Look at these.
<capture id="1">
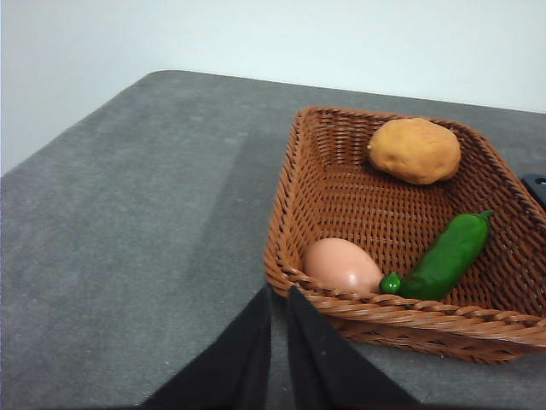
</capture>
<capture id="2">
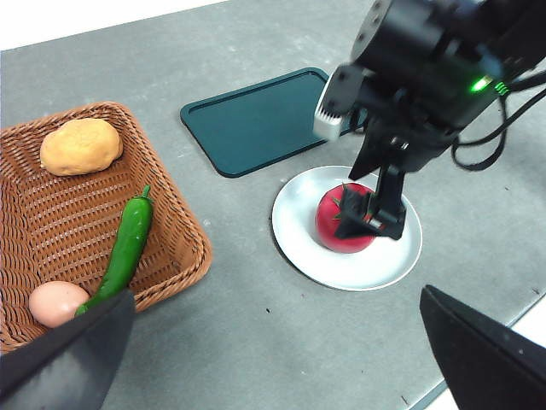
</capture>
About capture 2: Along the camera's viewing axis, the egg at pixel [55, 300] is 36.1 cm out.
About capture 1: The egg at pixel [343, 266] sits 23.8 cm from the camera.
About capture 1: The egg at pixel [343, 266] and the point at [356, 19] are 53.4 cm apart.
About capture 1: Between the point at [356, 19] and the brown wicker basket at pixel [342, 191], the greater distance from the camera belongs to the point at [356, 19].
